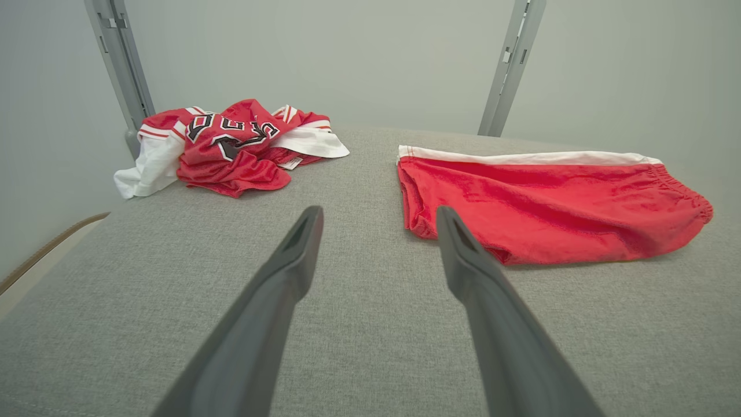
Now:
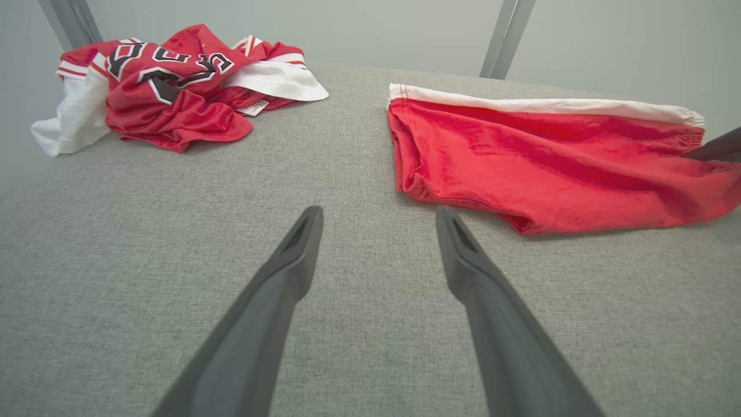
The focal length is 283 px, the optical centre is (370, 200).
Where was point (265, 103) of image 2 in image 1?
[300, 159]
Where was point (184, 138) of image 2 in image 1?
[240, 187]
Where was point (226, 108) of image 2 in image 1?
[270, 163]
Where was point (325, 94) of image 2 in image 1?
[347, 152]
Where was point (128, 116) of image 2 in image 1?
[198, 169]
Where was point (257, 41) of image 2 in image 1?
[293, 110]
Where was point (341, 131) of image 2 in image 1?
[360, 182]
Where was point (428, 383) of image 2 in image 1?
[430, 375]
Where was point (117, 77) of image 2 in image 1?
[193, 140]
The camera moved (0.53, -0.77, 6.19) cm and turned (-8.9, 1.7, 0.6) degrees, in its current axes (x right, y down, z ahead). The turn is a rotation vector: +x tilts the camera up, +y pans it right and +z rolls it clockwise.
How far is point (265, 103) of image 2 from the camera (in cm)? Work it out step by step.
Match in image 1: (300, 159)
Lens distortion: small
Without the rotation = (300, 159) rotated by (8.9, -1.7, -0.6) degrees = (288, 113)
Parallax in x = 288 - 265 = 23 px
Pixels from centre = 288 - 370 = -82 px
Depth = (focal length * move right - pixels from centre * move ahead) / parallax = (283 * 0.53 - (-82) * 6.19) / 23 = (149.99 - (-507.58)) / 23 = 657.57 / 23 = 28.6 cm
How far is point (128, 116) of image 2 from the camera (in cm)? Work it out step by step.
Match in image 1: (198, 169)
Lens distortion: too large to triangulate
Estimated depth ~ 22.7 cm
